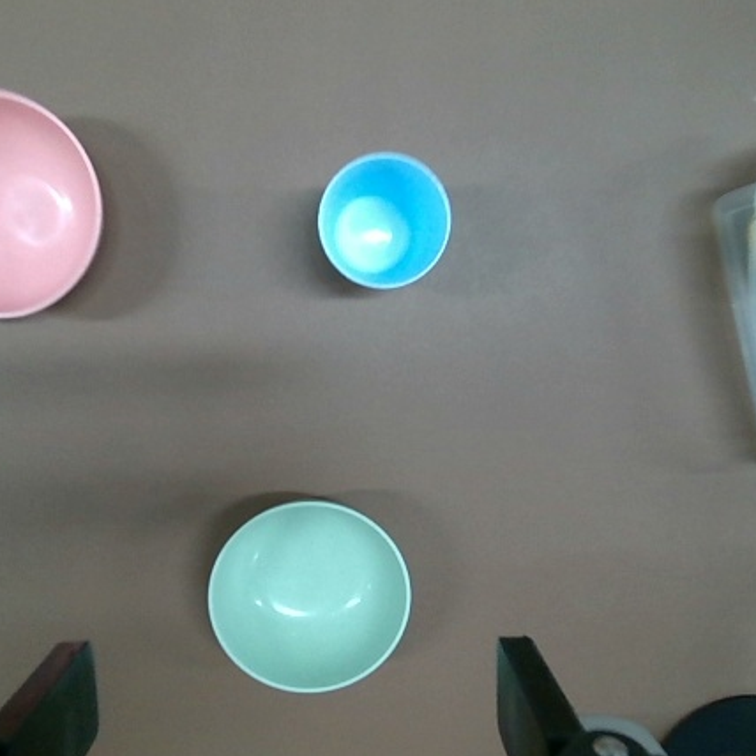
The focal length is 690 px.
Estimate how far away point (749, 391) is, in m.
0.499
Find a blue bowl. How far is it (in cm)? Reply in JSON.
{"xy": [384, 205], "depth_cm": 45.8}
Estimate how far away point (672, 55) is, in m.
0.462
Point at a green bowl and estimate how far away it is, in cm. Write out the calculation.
Position in the image: (309, 582)
Edge pixels: (239, 667), (379, 527)
Apparent size = √((379 − 239)² + (667 − 527)²) = 198 px
Real size ≈ 13.5 cm
Depth = focal length × real size ÷ apparent size = 690 × 13.5 ÷ 198 = 47.0 cm
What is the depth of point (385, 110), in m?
0.461
